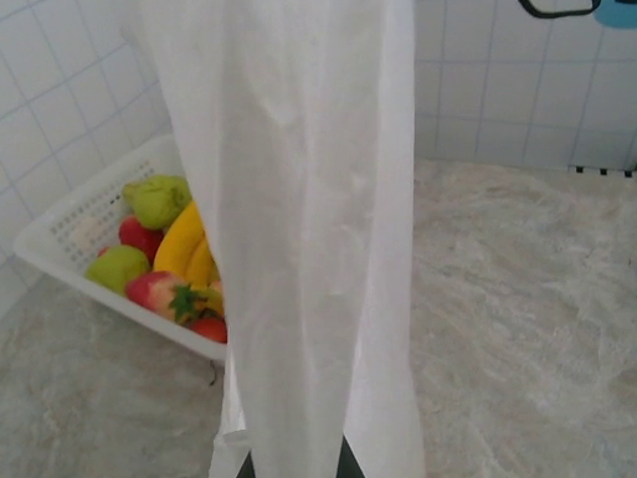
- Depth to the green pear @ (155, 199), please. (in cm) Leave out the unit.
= 56.6
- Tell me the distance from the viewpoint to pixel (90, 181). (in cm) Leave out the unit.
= 60.0
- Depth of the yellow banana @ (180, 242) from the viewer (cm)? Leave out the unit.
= 54.6
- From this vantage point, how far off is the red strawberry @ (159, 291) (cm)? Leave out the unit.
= 43.9
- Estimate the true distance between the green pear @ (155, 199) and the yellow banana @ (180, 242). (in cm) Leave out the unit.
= 6.5
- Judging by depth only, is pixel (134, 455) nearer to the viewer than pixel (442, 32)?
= Yes.
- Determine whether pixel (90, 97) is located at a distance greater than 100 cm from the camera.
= No.
